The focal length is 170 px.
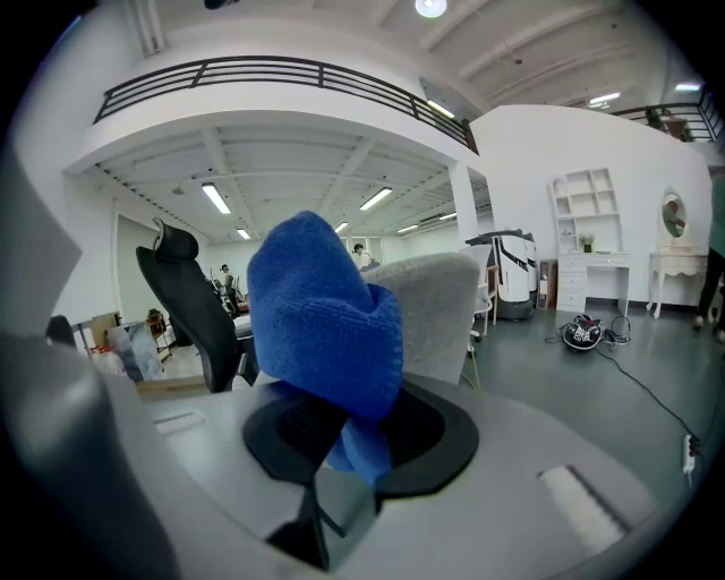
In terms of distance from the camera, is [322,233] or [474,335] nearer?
[322,233]

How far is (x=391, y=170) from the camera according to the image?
9.376ft

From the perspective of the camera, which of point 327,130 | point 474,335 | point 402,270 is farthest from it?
point 327,130

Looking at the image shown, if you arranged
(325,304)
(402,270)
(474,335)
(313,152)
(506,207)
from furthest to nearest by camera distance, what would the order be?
(506,207), (313,152), (474,335), (402,270), (325,304)

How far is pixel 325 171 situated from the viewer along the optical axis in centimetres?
265.4

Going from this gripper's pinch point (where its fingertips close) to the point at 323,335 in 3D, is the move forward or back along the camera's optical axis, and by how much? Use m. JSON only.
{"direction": "back", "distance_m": 0.041}

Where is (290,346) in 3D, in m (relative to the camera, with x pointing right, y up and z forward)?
(-0.031, -0.025, 0.066)

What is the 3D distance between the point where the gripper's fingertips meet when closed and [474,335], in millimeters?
1744

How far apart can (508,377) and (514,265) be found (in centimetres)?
133.4

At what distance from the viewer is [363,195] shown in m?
3.896

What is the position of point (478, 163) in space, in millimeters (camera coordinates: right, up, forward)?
(2151, 2355, 2491)

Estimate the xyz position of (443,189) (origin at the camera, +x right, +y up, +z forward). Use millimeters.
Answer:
(1966, 2465, 3776)

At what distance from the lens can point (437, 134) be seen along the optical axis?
6.511 ft

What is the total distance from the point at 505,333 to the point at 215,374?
2.177 metres

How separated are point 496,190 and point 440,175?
117.3 centimetres

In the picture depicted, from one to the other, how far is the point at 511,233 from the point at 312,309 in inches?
92.62

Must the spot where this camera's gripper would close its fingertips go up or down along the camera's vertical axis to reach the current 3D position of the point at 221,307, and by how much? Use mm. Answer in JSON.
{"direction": "down", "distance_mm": 53}

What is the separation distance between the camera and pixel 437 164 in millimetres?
2683

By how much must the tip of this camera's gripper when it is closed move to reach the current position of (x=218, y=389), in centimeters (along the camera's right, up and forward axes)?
(-50.6, -30.2, 32.5)

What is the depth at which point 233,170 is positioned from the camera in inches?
77.13

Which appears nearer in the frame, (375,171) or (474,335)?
(474,335)

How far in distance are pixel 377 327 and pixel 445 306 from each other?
0.352ft

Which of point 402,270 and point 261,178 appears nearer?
point 402,270

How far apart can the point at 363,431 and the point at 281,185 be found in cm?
376.3

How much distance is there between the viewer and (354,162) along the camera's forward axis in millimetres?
2300

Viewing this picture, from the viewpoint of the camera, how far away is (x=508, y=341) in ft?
4.192

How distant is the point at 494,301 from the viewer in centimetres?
169.5
